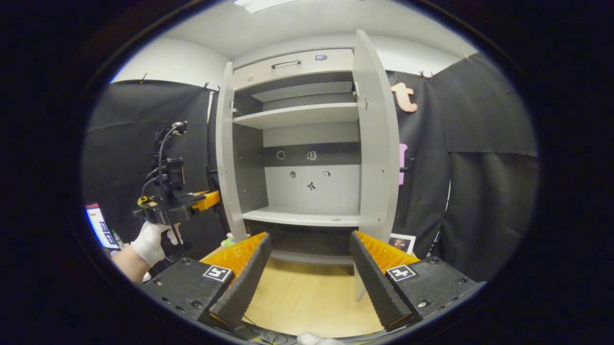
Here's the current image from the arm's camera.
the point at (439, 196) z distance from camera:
33.2 inches
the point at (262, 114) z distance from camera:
18.7 inches
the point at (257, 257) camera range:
4.1 inches
